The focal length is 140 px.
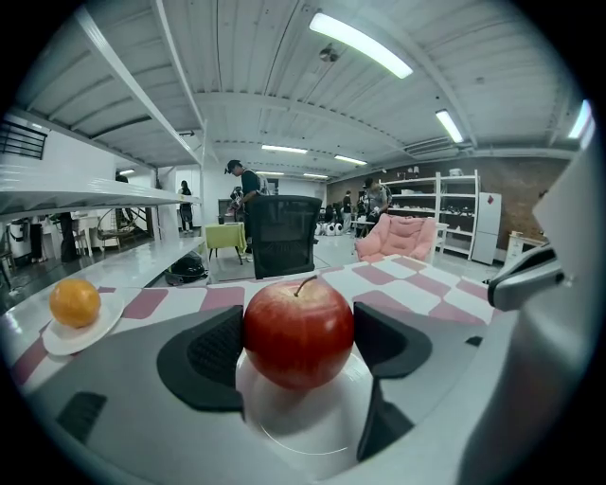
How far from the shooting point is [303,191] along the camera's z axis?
5105mm

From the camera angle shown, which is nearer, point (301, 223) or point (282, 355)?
point (282, 355)

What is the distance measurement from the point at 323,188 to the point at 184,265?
16.041ft

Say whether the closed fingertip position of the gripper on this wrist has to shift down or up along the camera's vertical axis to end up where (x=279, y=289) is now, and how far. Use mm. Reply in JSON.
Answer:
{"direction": "up", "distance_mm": 24}

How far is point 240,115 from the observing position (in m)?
2.22

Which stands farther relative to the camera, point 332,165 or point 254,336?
point 332,165

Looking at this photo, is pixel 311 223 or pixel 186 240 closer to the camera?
pixel 311 223

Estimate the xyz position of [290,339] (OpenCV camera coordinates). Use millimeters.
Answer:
(-6, 52, 65)

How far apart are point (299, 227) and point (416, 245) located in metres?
1.18

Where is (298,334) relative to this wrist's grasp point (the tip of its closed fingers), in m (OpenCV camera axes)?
(-0.010, -0.004, -0.044)

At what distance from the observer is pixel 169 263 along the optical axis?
65.9 centimetres

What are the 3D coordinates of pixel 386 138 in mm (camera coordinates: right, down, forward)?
(2162, -2547, 2876)

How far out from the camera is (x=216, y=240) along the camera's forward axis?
75.05 inches

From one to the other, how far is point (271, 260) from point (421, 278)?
92.2 centimetres

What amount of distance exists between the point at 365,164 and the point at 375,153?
538 mm

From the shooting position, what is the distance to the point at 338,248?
3.26m

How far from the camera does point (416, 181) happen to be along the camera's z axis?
3.33 m

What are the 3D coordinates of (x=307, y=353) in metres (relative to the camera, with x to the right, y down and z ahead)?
(0.003, 0.061, 0.063)

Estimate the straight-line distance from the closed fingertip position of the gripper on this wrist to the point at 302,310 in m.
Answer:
0.04

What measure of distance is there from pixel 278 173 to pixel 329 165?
1.94 metres

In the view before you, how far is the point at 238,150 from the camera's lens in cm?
350.0

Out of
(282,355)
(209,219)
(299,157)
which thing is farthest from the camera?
(299,157)

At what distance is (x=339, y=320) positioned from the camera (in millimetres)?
73

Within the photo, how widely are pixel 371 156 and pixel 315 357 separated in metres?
5.78

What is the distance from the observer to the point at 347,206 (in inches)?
184.41

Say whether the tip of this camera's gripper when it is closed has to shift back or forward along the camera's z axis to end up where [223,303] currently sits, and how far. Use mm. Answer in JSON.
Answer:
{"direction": "forward", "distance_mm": 70}

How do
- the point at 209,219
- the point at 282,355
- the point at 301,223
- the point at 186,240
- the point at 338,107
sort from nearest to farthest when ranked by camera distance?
the point at 282,355
the point at 301,223
the point at 186,240
the point at 338,107
the point at 209,219
